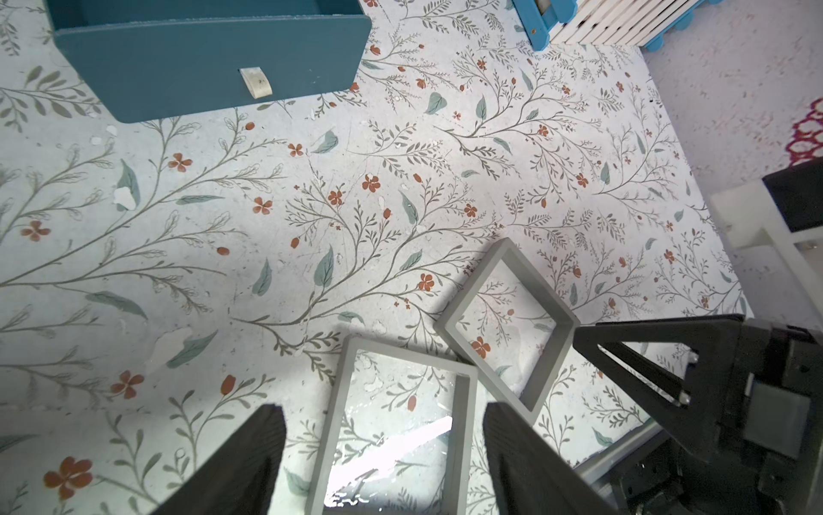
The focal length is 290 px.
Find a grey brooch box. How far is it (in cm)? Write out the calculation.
Location: (504, 251)
Endpoints: (468, 279), (555, 378)
Span in the image = √((555 - 468)² + (378 - 279)²) = 132 px
True span ≈ 12.5 cm
Distance = focal length · true span / span in the image = 290 · 12.5 / 132 = 27.5 cm
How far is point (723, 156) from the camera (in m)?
0.464
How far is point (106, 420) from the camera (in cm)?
16.6
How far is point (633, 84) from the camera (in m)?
0.461
